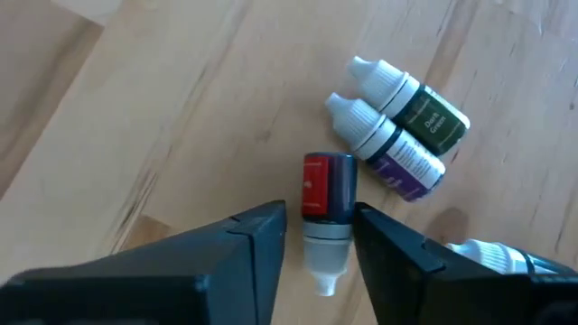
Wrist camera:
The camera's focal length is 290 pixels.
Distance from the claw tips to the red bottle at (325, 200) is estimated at 1.4 centimetres.
